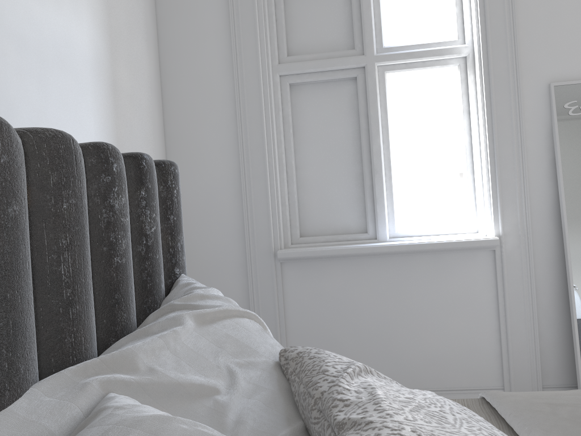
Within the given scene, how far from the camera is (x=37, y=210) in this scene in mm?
745

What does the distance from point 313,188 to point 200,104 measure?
0.75m

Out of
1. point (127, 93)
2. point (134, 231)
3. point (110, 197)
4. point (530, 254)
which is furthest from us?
point (530, 254)

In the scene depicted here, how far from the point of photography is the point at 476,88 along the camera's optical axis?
2.57 m

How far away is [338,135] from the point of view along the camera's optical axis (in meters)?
2.74

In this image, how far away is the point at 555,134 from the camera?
2.43m

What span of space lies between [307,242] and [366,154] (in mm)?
564

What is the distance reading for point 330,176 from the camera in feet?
9.01

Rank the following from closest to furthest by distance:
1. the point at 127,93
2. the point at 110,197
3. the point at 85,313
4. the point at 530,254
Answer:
the point at 85,313 → the point at 110,197 → the point at 127,93 → the point at 530,254

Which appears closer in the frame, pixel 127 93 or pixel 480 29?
pixel 127 93

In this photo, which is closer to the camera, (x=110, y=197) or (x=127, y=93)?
(x=110, y=197)

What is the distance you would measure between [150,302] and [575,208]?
6.95 feet

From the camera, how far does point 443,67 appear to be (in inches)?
103

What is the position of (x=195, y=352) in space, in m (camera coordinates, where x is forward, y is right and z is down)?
(0.92, -0.17, 0.25)

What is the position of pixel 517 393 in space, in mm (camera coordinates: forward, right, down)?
(1190, 537, 418)

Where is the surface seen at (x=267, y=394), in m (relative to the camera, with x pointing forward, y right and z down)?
(0.90, -0.04, 0.32)

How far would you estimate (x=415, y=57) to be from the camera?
2.61 metres

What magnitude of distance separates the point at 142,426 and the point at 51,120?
134 centimetres

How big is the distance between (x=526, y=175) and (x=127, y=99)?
192cm

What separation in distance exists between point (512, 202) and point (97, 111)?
1942mm

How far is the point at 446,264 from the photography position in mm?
2532

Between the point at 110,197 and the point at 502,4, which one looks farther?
the point at 502,4

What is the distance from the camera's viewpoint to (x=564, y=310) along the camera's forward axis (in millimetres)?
2469
